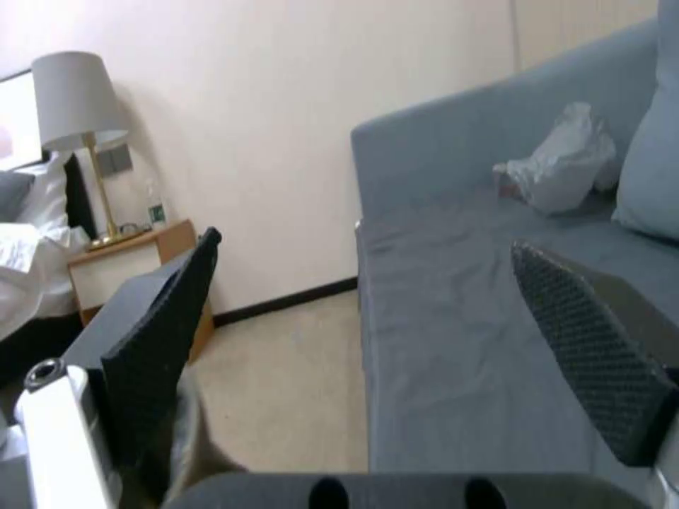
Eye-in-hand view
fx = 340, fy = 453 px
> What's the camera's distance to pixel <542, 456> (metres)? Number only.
0.28
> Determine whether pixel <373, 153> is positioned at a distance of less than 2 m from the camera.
Yes.
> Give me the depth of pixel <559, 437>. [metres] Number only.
0.29
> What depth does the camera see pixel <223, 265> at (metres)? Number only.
1.64
